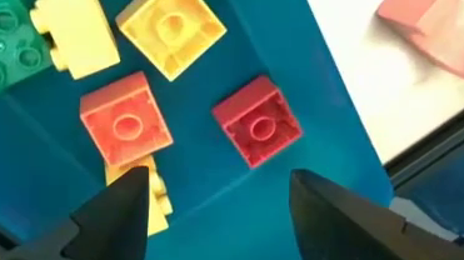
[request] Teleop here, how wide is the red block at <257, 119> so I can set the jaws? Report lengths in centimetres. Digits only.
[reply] 3.1
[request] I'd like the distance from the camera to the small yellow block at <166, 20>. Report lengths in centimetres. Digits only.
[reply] 16.1
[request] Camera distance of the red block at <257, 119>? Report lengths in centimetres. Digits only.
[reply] 19.0
